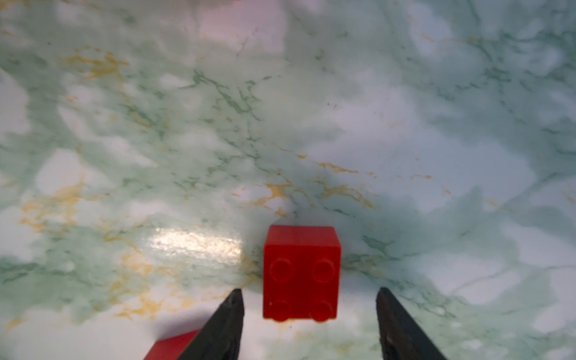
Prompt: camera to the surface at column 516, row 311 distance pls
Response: 12 cm

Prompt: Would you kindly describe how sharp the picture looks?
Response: Slightly soft and a bit blurry.

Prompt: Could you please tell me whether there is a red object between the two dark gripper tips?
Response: Yes, there is a red object between the two dark gripper tips.

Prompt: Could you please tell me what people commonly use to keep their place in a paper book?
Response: A bookmark.

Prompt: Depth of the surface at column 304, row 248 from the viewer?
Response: 9 cm

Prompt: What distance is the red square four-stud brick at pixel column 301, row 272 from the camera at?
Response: 9 cm

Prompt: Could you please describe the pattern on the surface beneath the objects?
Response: It has a marble-like pattern of pale green and white with dark green and golden veins.

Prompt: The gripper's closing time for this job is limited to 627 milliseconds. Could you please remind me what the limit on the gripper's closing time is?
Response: The gripper's closing time is limited to 627 milliseconds.

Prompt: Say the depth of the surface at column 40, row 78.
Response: 10 cm

